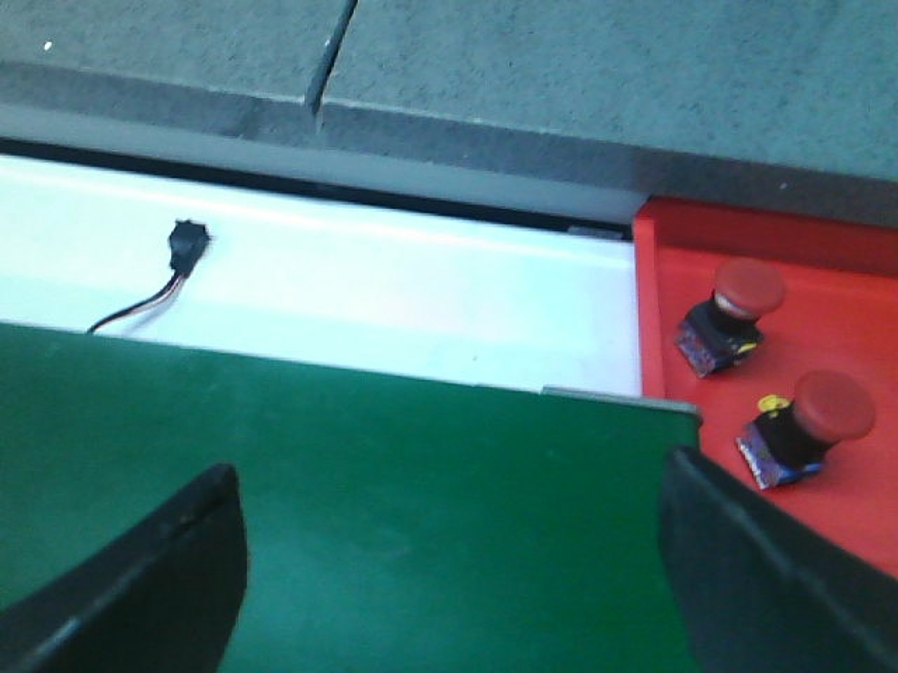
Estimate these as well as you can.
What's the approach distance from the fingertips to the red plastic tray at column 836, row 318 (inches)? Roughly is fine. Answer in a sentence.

The forward distance from the fingertips along the tool axis to the red plastic tray at column 836, row 318 is 13 inches.

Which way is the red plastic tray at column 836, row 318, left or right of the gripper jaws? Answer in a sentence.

For alignment with the red plastic tray at column 836, row 318, the direction of travel is right.

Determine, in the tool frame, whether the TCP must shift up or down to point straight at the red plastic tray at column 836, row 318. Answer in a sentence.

To aim directly at the red plastic tray at column 836, row 318, the end effector must shift, in its own frame, down.

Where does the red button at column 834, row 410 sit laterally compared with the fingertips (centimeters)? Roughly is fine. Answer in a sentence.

The lateral offset of the red button at column 834, row 410 from the gripper fingertips is 18 centimeters right.

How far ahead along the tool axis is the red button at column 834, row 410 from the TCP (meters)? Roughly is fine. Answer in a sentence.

Along the tool axis, the red button at column 834, row 410 sits beyond the tool tip by 0.20 meters.

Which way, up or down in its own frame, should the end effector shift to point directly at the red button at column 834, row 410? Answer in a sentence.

To aim directly at the red button at column 834, row 410, the end effector must shift, in its own frame, down.

